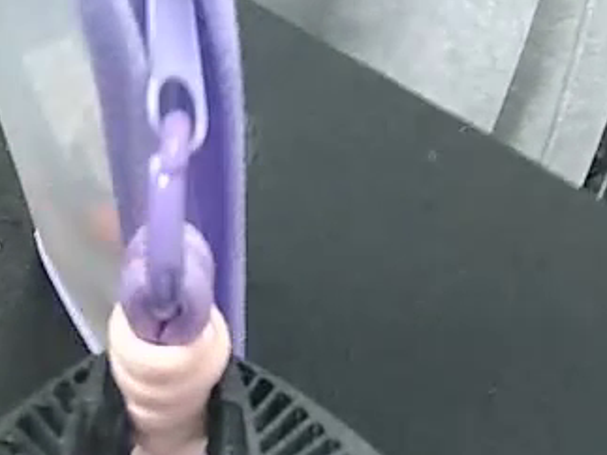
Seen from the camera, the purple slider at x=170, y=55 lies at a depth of 0.11 meters.
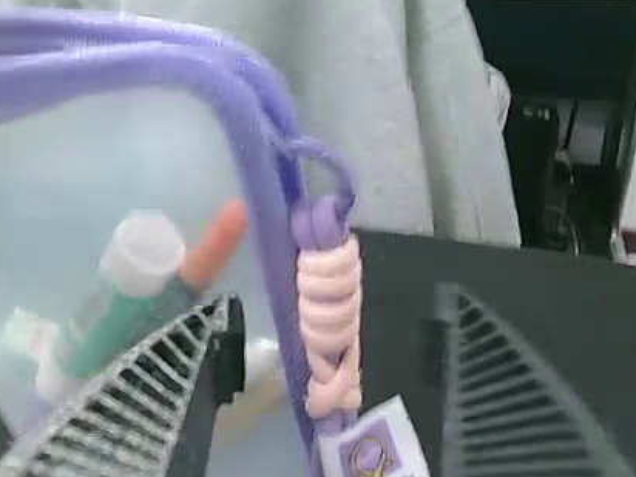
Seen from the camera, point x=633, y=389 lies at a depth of 0.34 meters.
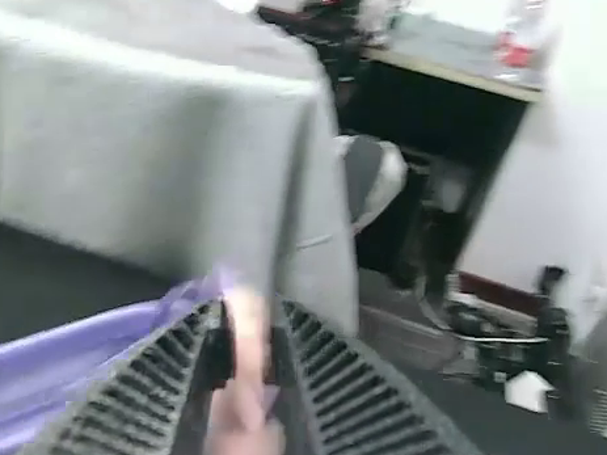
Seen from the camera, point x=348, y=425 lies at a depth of 0.09 meters.
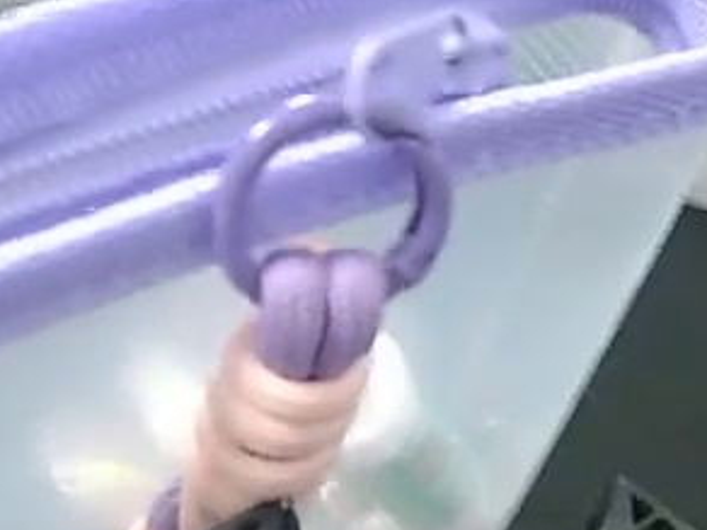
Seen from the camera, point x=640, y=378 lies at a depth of 0.36 meters.
